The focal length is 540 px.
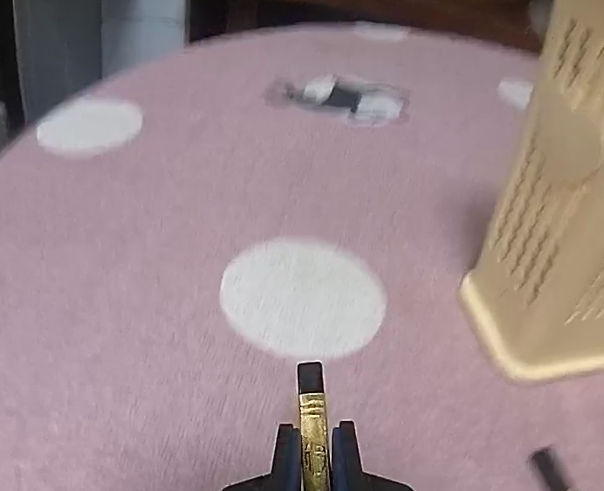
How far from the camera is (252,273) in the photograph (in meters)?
0.237

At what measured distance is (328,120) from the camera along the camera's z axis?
1.166 feet

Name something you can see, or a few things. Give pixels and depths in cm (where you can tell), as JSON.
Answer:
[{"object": "gold band", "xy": [312, 415]}, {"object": "pink dotted tablecloth", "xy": [106, 328], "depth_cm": 20.4}]

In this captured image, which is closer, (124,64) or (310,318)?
(310,318)

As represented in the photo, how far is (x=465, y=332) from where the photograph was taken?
0.223 m

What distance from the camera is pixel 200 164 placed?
297mm

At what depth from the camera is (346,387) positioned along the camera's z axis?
0.196 metres

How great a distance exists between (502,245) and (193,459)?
0.147 metres

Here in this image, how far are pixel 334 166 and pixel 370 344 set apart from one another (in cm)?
13.2

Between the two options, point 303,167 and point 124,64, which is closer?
point 303,167

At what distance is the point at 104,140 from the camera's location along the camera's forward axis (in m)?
0.311

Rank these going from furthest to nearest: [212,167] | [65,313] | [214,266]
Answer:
[212,167], [214,266], [65,313]

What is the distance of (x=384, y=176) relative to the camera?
309 millimetres

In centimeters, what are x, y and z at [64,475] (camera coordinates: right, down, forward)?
(-8.1, 7.5, 15.4)

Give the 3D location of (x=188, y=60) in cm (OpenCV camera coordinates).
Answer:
(-9.2, -15.1, 41.1)

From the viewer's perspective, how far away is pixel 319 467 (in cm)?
11.2

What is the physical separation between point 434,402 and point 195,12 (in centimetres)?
81.1

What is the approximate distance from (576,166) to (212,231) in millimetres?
165
